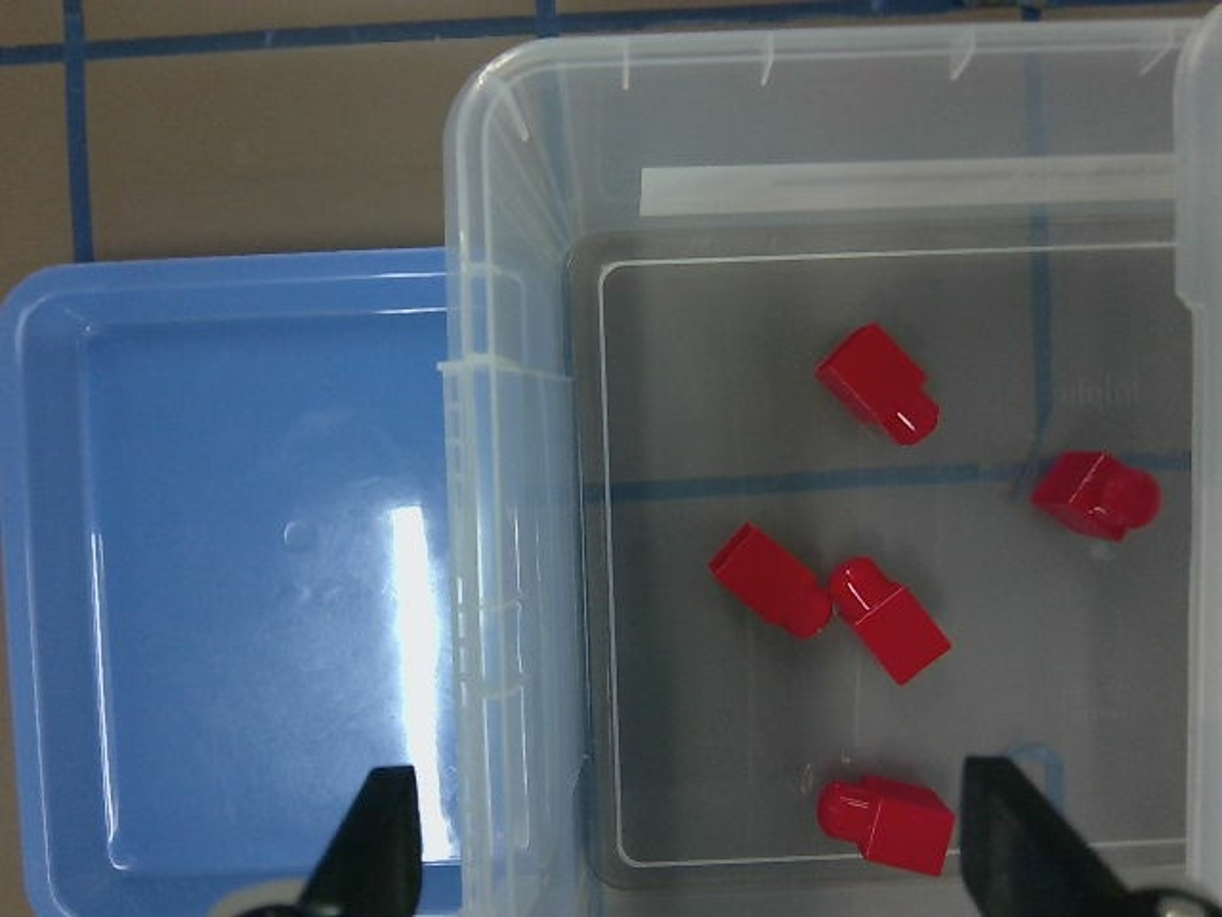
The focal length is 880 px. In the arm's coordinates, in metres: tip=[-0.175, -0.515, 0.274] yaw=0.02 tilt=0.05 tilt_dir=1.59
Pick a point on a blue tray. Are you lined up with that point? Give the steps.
Blue tray: at (193, 572)
Spot straight below the gripper: (642, 551)
Error right in the picture: about -0.219 m
Error up in the picture: about -0.009 m
Picture right, in the arm's axes = (cos(yaw), sin(yaw)) = (cos(0.02), sin(0.02)) = (1.000, 0.020)
Picture up, in the arm's axes = (-sin(yaw), cos(yaw)) = (-0.020, 1.000)
Move = error right * picture right + error up * picture up = -0.219 * (1.000, 0.020) + (-0.009) * (-0.020, 1.000) = (-0.219, -0.013) m
Goal = tip + move = (-0.175, -0.515) + (-0.219, -0.013) = (-0.394, -0.528) m
Distance to move = sqrt((-0.219)^2 + (-0.013)^2) = 0.219 m
Lined up (within 0.02 m)? 0.219 >= 0.02, so no
